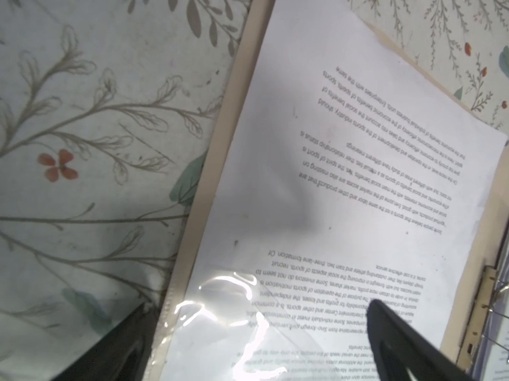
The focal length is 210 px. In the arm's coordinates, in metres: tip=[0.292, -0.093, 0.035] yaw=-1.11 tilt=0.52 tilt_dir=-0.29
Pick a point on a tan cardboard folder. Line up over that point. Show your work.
Tan cardboard folder: at (493, 237)
Spot straight below the gripper: (243, 288)
Error right in the picture ≈ 0.237 m
Error up in the picture ≈ 0.001 m
Picture right, in the arm's axes = (cos(yaw), sin(yaw)) = (cos(-1.11), sin(-1.11)) = (0.445, -0.896)
Picture up, in the arm's axes = (-sin(yaw), cos(yaw)) = (0.896, 0.445)
Move = error right × picture right + error up × picture up = 0.237 × (0.445, -0.896) + 0.001 × (0.896, 0.445) = (0.106, -0.212) m
Target = tip + move = (0.292, -0.093) + (0.106, -0.212) = (0.398, -0.305) m
Length of the move = √(0.106² + (-0.212)²) = 0.237 m
Lined up before moving (within 0.02 m)? 0.237 ≥ 0.02, so no
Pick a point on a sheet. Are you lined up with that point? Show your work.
Sheet: at (353, 191)
Spot straight below the gripper: (243, 288)
Error right in the picture ≈ 0.071 m
Error up in the picture ≈ 0.046 m
Picture right, in the arm's axes = (cos(yaw), sin(yaw)) = (cos(-1.11), sin(-1.11)) = (0.445, -0.896)
Picture up, in the arm's axes = (-sin(yaw), cos(yaw)) = (0.896, 0.445)
Move = error right × picture right + error up × picture up = 0.071 × (0.445, -0.896) + 0.046 × (0.896, 0.445) = (0.073, -0.043) m
Target = tip + move = (0.292, -0.093) + (0.073, -0.043) = (0.365, -0.136) m
Length of the move = √(0.073² + (-0.043)²) = 0.085 m
Lined up (within 0.02 m)? 0.085 ≥ 0.02, so no
